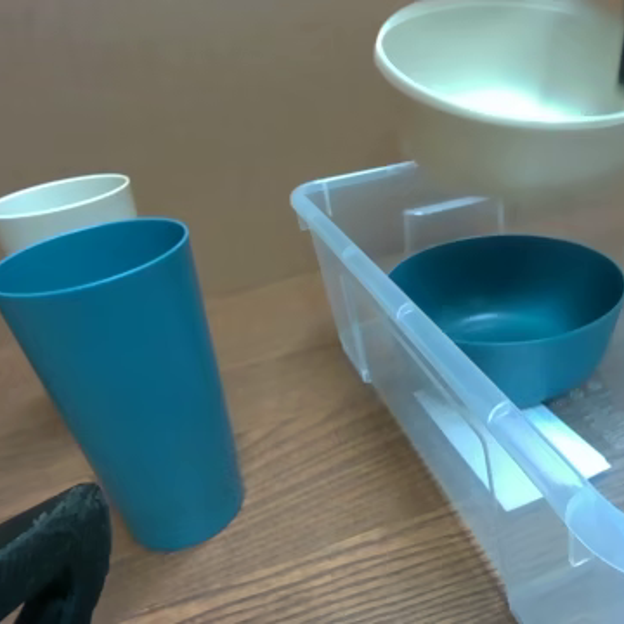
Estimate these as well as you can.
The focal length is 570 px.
In the camera view, which way is the blue bowl @ (519, 293) from the dark blue tall cup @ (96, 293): left or right? right
Does sliding the blue bowl @ (519, 293) across to the dark blue tall cup bring it closer to the camera or take it farther from the camera? closer
Is the dark blue tall cup too wide for the fingers, given they open to 5 centimetres? yes
